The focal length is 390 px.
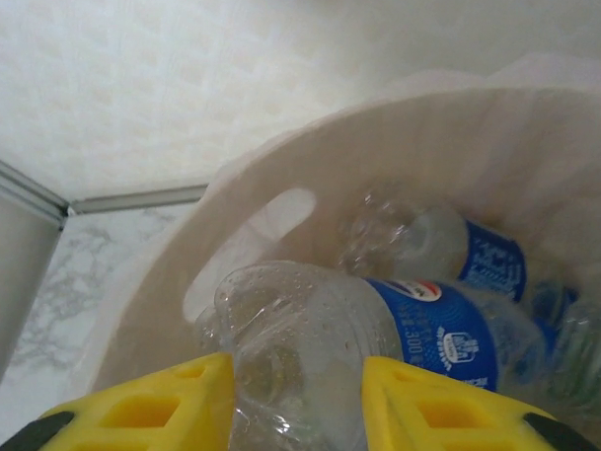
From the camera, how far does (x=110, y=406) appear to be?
0.214 feet

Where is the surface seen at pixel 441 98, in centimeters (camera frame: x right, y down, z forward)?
(5.6, -5.1, 15.4)

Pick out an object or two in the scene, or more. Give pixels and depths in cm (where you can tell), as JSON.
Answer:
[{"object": "clear bottle", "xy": [425, 331]}, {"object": "bin", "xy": [169, 291], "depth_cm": 17.1}]

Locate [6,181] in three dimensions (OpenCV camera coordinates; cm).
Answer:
(-49.3, -7.4, 64.0)

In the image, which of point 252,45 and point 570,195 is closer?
point 570,195

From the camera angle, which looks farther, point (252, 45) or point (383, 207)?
point (252, 45)

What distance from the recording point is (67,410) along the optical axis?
0.06m

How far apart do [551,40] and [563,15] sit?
0.02 metres

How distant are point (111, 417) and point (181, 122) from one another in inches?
18.28

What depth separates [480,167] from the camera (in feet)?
0.58

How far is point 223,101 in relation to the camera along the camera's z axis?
0.44 m

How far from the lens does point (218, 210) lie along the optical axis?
0.564 ft

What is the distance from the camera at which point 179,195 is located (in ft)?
2.01

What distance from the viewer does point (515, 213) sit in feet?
0.65

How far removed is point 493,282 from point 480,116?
79 millimetres

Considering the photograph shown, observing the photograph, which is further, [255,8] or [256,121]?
[256,121]

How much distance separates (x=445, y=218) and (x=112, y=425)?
164mm

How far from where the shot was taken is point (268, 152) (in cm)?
16.9
